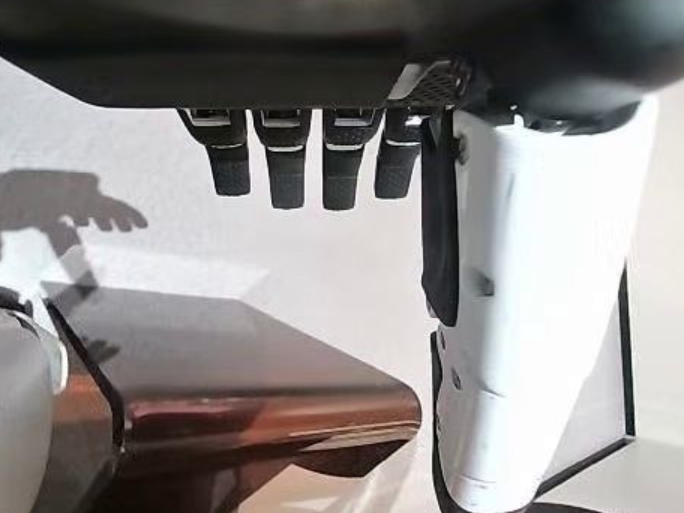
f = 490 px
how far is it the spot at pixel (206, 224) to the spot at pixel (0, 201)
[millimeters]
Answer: The distance is about 202 millimeters.
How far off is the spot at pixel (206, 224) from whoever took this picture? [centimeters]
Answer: 56.1 centimeters or so.
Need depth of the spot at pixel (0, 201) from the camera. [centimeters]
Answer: 44.4 centimeters, roughly.
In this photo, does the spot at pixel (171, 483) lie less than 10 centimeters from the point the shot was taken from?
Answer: No
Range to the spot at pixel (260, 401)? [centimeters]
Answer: It's 29.6 centimeters away.
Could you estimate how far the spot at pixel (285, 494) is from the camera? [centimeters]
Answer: Approximately 30.7 centimeters.
